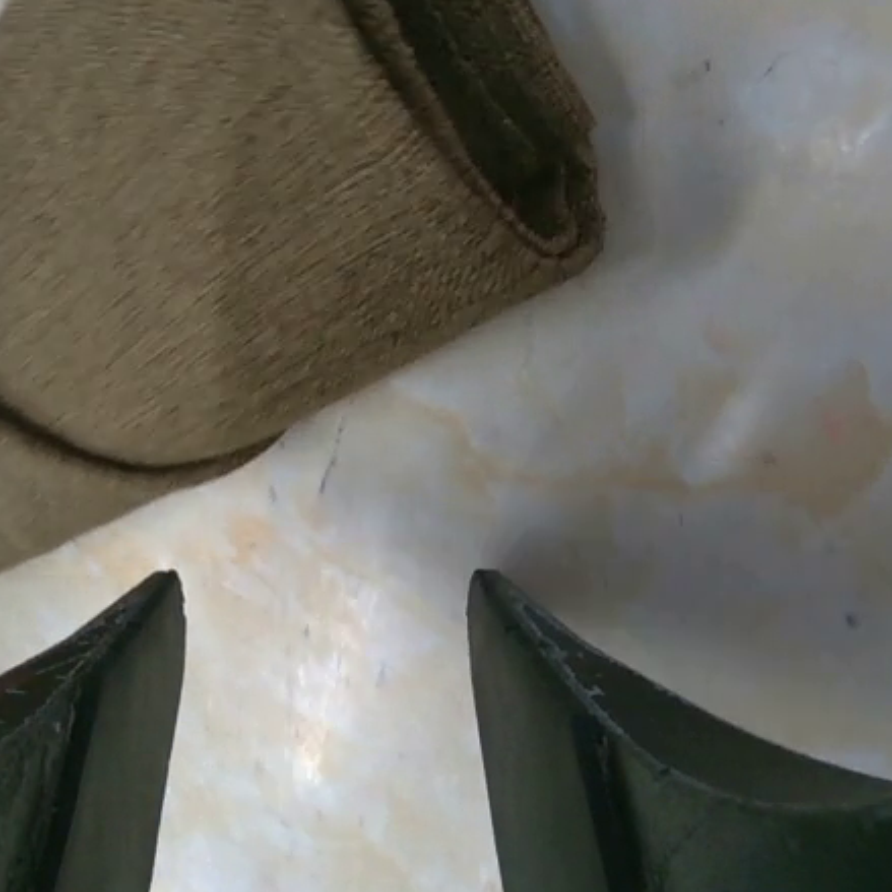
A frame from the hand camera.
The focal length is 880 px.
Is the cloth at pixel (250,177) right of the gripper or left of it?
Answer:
left
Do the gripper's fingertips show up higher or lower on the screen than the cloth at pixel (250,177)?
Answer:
lower
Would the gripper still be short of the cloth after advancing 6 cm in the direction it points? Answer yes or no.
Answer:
no
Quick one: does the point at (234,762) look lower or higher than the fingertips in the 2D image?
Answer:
lower
